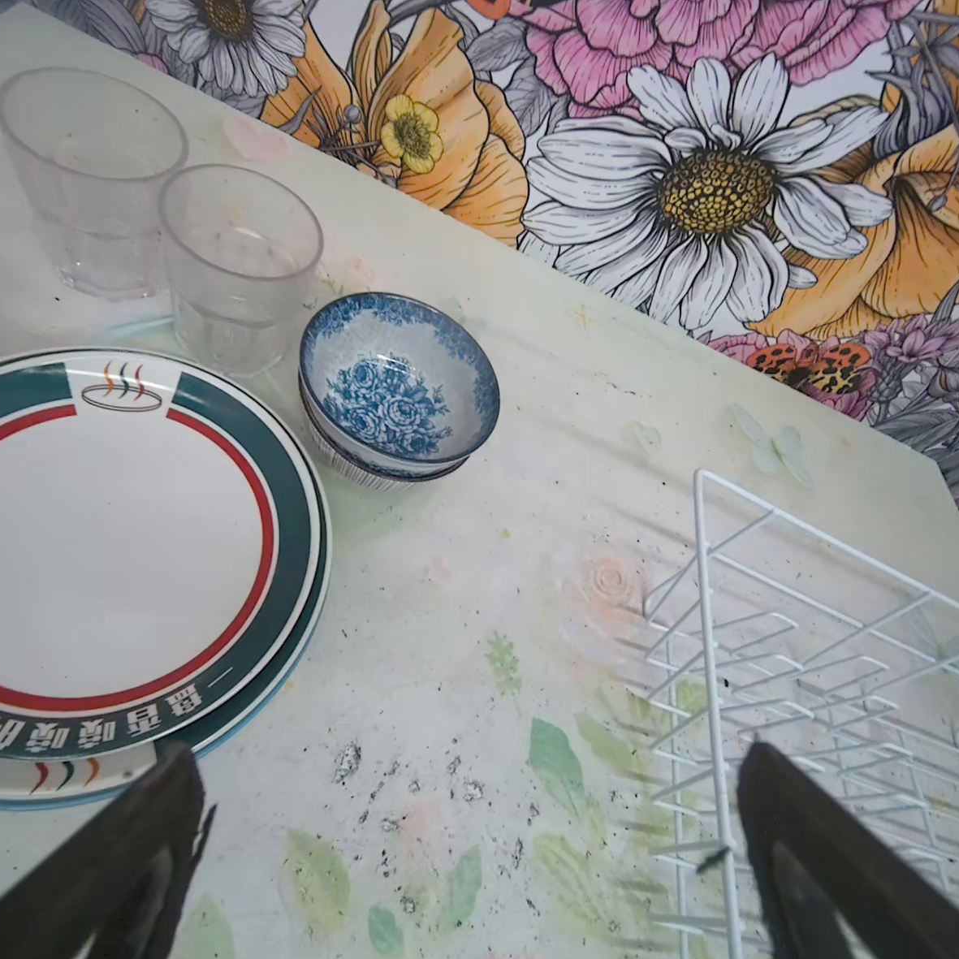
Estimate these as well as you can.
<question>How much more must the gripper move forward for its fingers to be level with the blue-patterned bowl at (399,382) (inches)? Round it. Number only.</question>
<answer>11</answer>
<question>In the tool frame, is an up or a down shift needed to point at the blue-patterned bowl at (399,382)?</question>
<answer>down</answer>
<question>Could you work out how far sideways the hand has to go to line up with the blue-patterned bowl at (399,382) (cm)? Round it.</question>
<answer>5 to the left</answer>
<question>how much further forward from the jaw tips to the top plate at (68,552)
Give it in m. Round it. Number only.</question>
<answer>0.15</answer>
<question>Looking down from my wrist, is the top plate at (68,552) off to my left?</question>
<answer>yes</answer>
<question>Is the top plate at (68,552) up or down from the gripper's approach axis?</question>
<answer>down</answer>
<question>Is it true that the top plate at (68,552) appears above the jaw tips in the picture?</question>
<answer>yes</answer>
